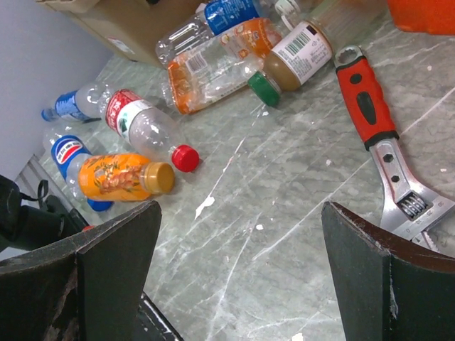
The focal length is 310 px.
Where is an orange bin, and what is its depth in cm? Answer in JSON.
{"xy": [436, 17], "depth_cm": 28.6}
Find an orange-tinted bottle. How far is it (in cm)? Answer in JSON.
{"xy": [340, 18], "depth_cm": 33.7}
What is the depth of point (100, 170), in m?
0.389
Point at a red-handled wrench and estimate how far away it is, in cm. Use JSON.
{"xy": [416, 207], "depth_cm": 23.6}
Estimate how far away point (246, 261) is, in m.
0.306
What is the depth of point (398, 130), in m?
0.283
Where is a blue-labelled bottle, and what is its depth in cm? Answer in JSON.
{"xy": [70, 153], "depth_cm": 49.3}
